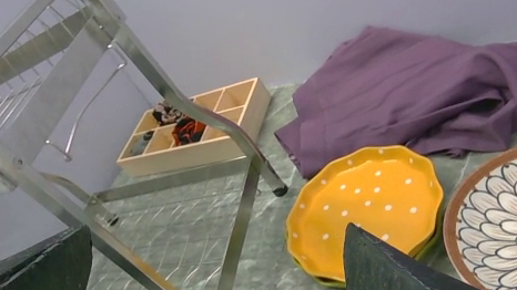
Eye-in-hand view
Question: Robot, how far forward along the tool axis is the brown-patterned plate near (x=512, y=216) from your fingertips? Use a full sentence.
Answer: Counting only the direction the gripper points, the brown-patterned plate near (x=512, y=216) is ahead of the jaw tips by 17.6 centimetres.

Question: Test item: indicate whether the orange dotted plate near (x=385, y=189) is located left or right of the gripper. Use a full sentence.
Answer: Compared with the jaws, the orange dotted plate near (x=385, y=189) is off to the right.

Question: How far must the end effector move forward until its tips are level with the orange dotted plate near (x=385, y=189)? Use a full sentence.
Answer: Ignoring sideways offset, the orange dotted plate near (x=385, y=189) is ahead of the fingertips along the gripper's pointing direction by 25.5 centimetres.

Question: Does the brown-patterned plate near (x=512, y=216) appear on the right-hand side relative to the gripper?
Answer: yes

